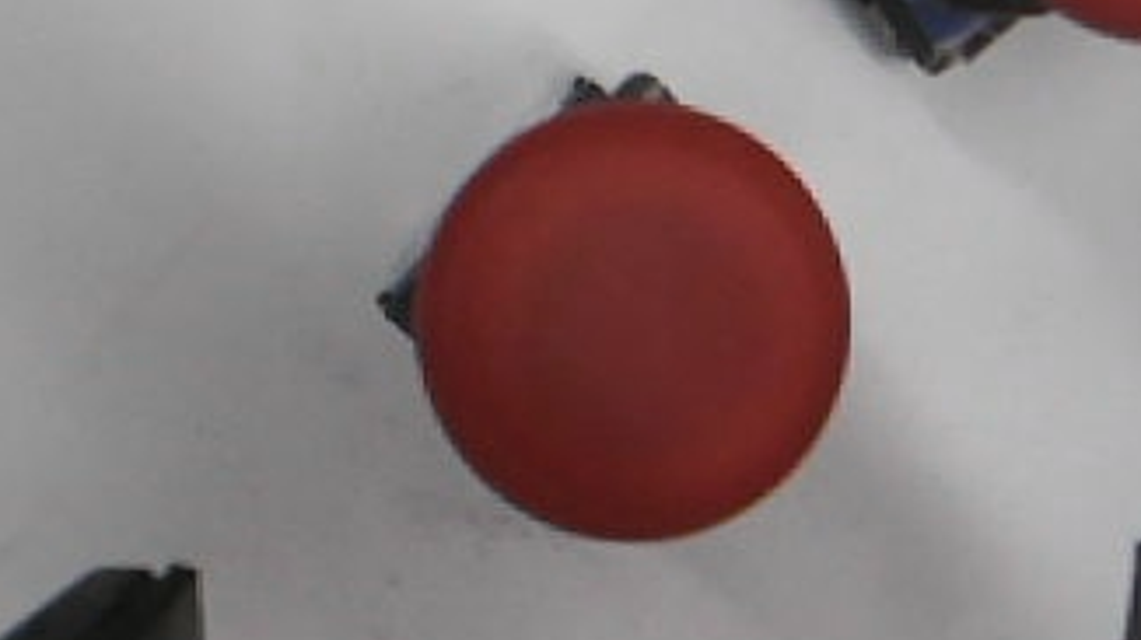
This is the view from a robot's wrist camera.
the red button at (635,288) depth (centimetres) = 14.7
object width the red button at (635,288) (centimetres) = 3.7
